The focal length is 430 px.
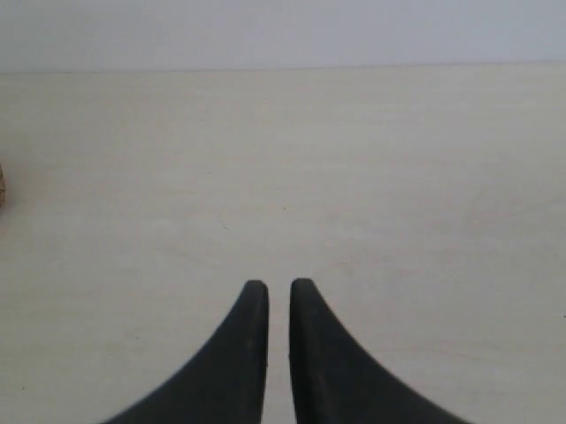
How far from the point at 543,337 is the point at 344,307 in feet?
0.424

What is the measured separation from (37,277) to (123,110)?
289 millimetres

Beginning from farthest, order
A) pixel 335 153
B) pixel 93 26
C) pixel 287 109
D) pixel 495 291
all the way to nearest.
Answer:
pixel 93 26, pixel 287 109, pixel 335 153, pixel 495 291

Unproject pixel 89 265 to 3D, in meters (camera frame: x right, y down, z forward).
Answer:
(-0.160, 0.060, 0.366)

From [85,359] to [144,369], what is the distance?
1.70 inches

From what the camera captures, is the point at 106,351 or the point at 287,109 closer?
the point at 106,351

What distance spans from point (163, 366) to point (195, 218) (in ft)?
0.477

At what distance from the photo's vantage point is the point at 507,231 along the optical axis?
0.363 m

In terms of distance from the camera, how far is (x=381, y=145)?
1.564 ft

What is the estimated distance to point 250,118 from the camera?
1.790ft

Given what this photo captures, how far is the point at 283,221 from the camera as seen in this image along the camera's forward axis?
39.1cm

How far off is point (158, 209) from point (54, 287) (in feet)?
0.360

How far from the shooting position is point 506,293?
316 mm

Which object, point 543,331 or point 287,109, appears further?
point 287,109

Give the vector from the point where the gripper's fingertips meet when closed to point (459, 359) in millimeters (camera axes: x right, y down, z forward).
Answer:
(114, 73, 160)

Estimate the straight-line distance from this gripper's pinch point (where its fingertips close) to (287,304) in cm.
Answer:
20.7

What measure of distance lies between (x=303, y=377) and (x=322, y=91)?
1.758 ft

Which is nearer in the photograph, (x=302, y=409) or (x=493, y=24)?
(x=302, y=409)

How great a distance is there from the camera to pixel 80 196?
441mm

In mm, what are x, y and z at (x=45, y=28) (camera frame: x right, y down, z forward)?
(-361, -253, 672)

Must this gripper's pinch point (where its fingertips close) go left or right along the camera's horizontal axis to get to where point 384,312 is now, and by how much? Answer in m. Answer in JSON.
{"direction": "right", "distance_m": 0.073}

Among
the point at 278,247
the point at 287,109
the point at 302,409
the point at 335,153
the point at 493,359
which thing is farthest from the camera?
the point at 287,109

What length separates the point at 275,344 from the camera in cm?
29.7

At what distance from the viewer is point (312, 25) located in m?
0.617

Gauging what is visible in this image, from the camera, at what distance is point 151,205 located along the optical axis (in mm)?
422

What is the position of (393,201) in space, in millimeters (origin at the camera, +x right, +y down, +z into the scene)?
(103, 7, 403)

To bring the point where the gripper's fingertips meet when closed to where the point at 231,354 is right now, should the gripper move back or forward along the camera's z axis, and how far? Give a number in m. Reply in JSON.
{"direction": "back", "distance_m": 0.040}
